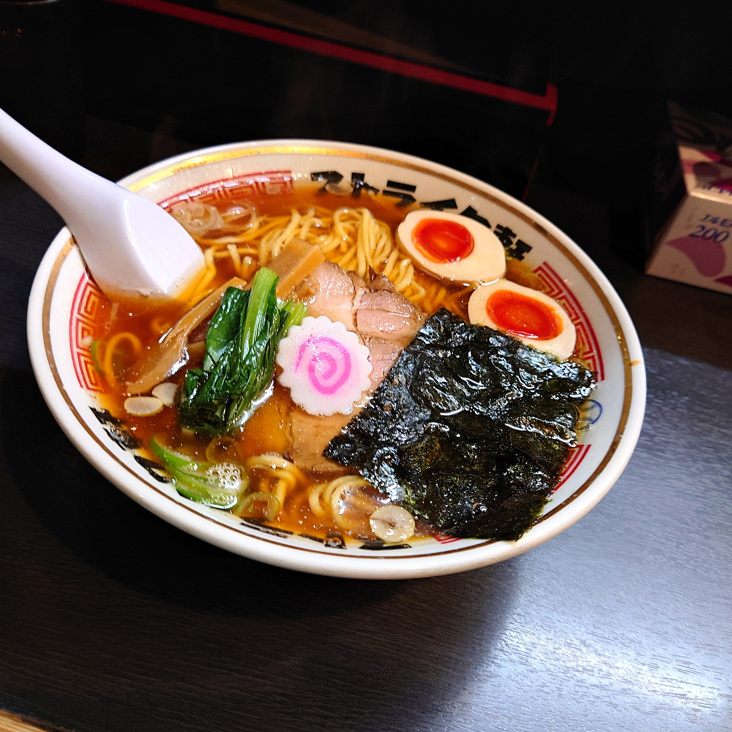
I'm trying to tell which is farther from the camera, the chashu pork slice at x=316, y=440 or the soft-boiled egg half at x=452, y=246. soft-boiled egg half
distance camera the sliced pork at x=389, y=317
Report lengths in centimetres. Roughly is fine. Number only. 31
